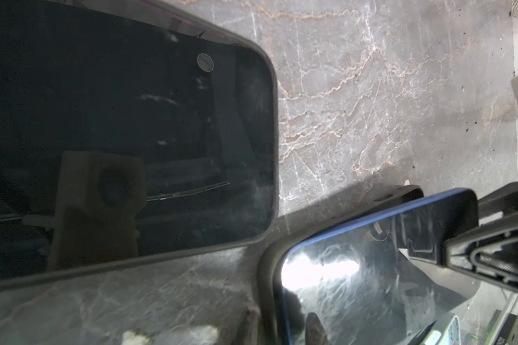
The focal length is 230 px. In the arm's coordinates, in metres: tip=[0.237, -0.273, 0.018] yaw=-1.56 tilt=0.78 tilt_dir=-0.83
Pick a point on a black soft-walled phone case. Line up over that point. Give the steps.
Black soft-walled phone case: at (267, 291)
Where the gripper would land: (279, 323)
Error right in the image ≈ -0.004 m
Error up in the image ≈ 0.013 m
Image right, in the arm's axes = (cos(yaw), sin(yaw)) = (cos(-1.56), sin(-1.56)) = (0.011, -1.000)
Image up, in the arm's axes = (-sin(yaw), cos(yaw)) = (1.000, 0.011)
Move = error right * image right + error up * image up = -0.004 * (0.011, -1.000) + 0.013 * (1.000, 0.011) = (0.013, 0.004) m
Target = tip + move = (0.237, -0.273) + (0.013, 0.004) = (0.250, -0.269) m
Distance to move = sqrt(0.013^2 + 0.004^2) = 0.014 m
Lined up to begin with (within 0.02 m)? 0.014 < 0.02, so yes
